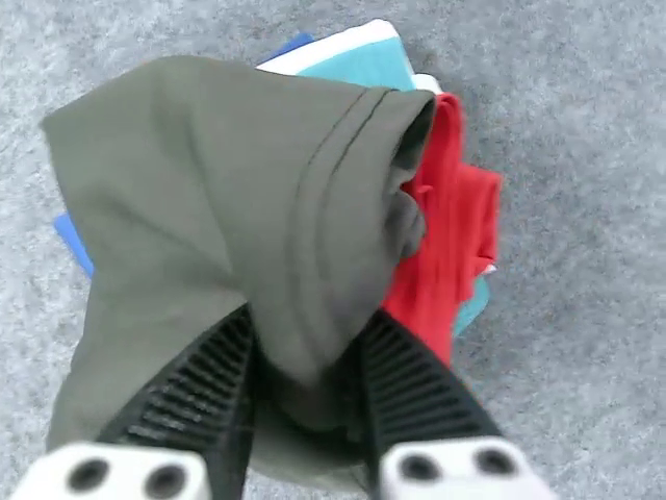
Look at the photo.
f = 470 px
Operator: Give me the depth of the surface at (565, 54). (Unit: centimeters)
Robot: approximately 25.7 centimeters
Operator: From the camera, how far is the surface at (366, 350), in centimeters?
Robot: approximately 10.6 centimeters
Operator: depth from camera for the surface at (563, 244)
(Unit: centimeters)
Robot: approximately 25.8 centimeters
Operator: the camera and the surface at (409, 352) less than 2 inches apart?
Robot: no
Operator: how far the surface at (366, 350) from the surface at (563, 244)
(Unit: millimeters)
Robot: approximately 195 millimeters
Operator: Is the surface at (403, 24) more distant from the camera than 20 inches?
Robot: no
